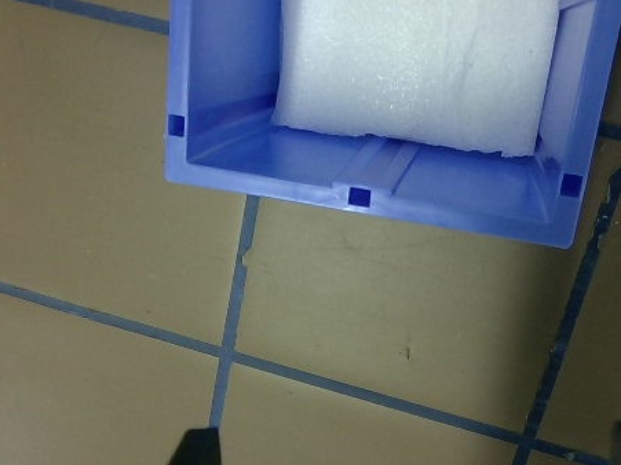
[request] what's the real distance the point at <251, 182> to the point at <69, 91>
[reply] 23.0 cm.
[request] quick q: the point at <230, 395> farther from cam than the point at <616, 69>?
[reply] Yes.
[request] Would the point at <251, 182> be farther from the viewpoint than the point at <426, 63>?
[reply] No.
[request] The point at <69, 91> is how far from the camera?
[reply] 48.0 cm.
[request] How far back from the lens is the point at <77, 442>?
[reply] 58.8 cm.
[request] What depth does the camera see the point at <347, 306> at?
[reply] 47.8 cm.
